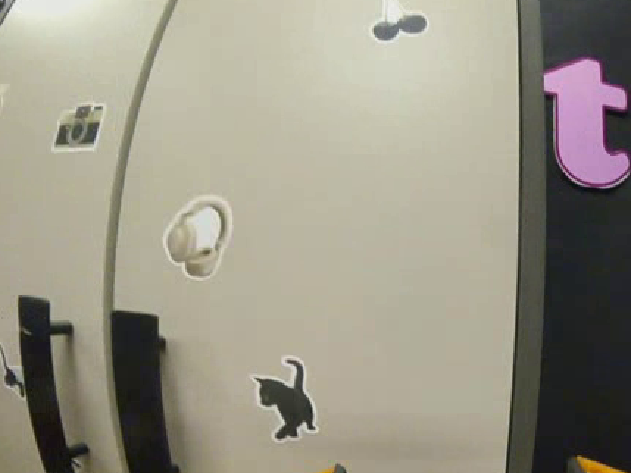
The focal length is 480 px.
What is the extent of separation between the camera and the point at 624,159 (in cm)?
62.9

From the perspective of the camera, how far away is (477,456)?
241mm

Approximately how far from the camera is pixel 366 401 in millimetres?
252

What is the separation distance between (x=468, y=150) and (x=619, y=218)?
1.714ft

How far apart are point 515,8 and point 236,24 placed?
0.649 ft

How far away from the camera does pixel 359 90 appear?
0.277 metres

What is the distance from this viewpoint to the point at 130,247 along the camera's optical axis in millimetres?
275

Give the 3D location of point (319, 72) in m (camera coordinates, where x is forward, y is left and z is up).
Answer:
(0.282, 0.002, 0.116)

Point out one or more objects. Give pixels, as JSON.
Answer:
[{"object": "handles", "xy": [37, 390]}]

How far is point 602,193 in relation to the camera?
2.073 ft

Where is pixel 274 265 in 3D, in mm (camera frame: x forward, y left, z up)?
(266, 24, -18)

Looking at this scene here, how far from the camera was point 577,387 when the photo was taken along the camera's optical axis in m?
0.591

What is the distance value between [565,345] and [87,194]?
0.645 meters

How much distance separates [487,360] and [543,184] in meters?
0.125

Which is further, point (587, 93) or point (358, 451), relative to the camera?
point (587, 93)

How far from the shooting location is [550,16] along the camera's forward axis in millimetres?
715

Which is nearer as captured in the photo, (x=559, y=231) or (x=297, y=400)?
(x=297, y=400)
